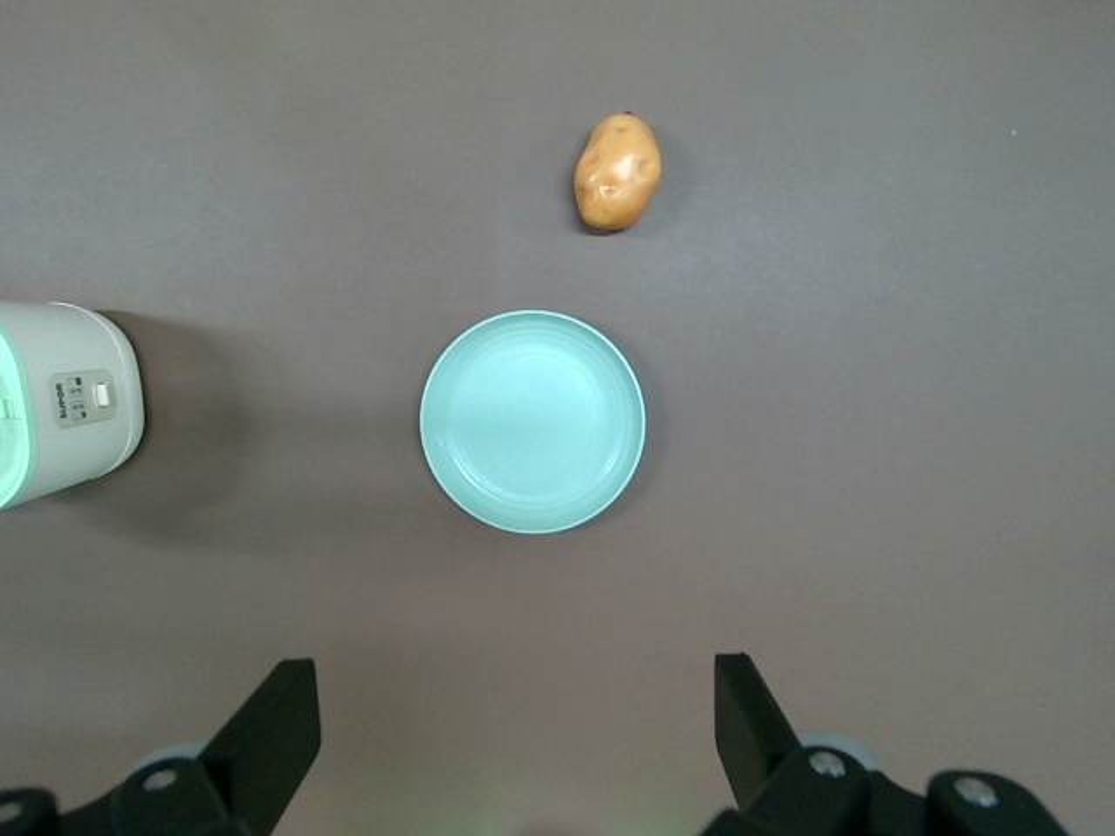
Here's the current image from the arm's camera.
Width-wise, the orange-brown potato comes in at 0.066 m.
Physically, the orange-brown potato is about 0.094 m in length.
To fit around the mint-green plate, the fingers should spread 0.198 m.
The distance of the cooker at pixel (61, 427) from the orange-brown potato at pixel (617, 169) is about 0.475 m.
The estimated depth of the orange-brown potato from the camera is 0.530 m.
